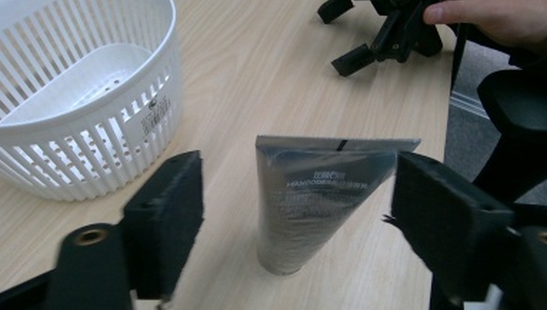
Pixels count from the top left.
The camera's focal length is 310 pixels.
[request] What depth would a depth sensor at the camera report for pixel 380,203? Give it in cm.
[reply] 26.5
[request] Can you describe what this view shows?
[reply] A grey tube stands upright on a light wooden table, between the black jaws of a gripper. A white plastic basket sits to the left. At the top right, a person's hand is next to a black device near the table's edge.
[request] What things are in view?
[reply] Tube, basket, table, gripper jaws, black device, hand
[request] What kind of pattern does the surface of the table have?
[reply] It has a pale wood grain pattern.
